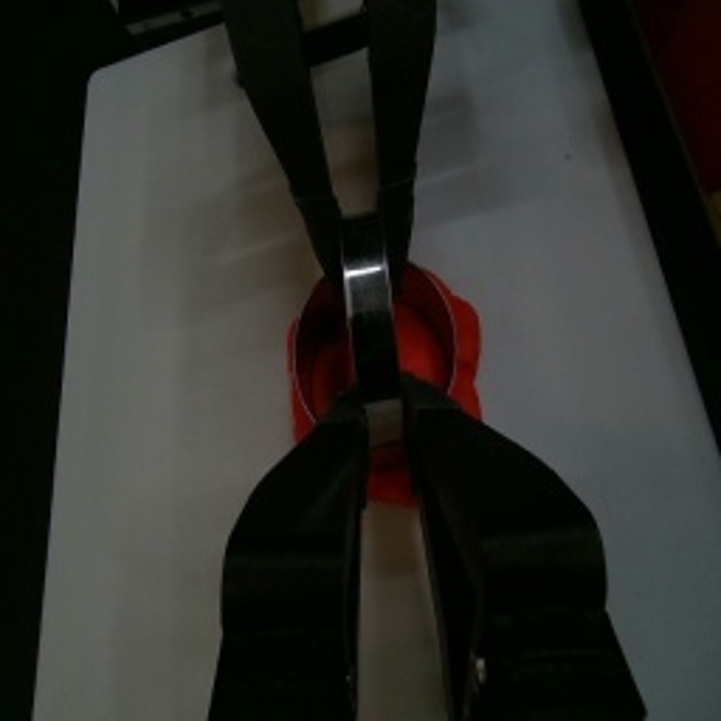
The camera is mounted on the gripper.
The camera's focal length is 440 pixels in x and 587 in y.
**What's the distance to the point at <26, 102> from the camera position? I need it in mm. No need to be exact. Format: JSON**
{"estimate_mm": 257}

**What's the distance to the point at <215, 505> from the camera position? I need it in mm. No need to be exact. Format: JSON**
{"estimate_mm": 179}

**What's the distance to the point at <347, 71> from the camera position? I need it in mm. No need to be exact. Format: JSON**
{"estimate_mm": 221}

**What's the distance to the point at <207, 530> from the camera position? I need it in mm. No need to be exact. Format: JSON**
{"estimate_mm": 178}

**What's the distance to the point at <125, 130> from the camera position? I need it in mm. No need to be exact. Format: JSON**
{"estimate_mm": 237}

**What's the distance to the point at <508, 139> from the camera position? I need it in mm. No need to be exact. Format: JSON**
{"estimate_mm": 195}

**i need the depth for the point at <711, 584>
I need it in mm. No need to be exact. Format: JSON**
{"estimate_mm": 144}

